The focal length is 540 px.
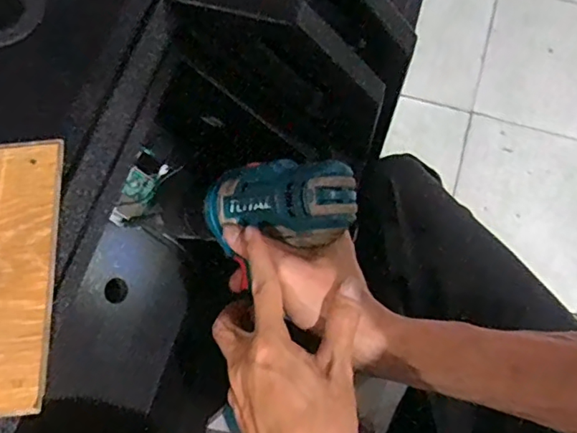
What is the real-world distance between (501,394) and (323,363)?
0.121 meters

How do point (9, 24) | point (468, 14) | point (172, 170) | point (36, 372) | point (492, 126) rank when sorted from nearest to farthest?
point (36, 372) < point (9, 24) < point (172, 170) < point (492, 126) < point (468, 14)

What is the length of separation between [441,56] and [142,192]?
0.953 metres

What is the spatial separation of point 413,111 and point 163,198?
2.657 ft

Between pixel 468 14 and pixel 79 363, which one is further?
pixel 468 14

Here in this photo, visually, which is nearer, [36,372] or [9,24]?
[36,372]

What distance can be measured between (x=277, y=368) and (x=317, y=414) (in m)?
0.034

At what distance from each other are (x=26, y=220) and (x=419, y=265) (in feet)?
1.359

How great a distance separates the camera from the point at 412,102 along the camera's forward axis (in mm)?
1232

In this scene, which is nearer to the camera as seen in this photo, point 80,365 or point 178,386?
point 80,365

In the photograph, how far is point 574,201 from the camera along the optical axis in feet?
3.782

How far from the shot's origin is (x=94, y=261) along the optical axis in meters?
0.515

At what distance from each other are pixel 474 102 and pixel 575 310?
1.605 feet

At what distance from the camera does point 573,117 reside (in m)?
1.223

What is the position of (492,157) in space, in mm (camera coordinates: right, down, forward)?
(445, -129, 1194)

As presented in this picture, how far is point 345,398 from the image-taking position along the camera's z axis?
1.004 feet

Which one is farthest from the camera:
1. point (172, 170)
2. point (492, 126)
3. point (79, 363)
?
point (492, 126)

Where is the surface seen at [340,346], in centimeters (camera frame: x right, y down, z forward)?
(3.1, 7.7, 32.3)

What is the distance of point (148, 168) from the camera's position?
0.545m

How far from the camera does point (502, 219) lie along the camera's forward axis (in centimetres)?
114.3

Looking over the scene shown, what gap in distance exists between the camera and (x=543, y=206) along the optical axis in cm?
114.7

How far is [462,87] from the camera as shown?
1.251 meters

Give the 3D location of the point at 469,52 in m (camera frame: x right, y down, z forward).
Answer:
(0.425, -0.385, 1.289)
